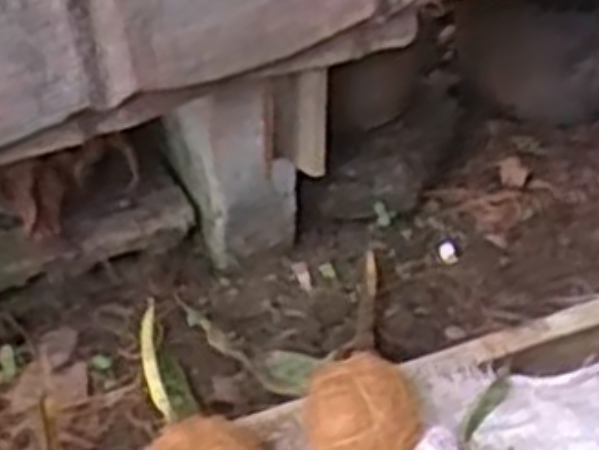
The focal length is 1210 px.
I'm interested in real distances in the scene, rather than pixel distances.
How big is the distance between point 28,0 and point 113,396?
0.353m

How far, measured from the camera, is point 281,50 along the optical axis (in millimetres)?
782

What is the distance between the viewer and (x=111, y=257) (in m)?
0.984

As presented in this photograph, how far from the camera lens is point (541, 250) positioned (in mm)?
1063

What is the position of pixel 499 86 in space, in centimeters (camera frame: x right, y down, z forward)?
(18.9, -13.0, 114.2)

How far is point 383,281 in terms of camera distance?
40.48 inches

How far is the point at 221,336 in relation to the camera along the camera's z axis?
38.80 inches

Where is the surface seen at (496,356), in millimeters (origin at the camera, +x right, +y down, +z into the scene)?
(156, 104, 950)

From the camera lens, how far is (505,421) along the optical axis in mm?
927

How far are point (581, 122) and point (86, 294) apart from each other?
1.596ft

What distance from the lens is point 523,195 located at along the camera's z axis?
3.602 ft

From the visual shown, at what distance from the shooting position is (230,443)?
0.819 m

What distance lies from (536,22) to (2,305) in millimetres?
523

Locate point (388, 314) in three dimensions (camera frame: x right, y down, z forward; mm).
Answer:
(74, 74, 997)

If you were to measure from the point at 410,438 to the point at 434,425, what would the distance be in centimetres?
2.7

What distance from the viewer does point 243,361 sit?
0.971m
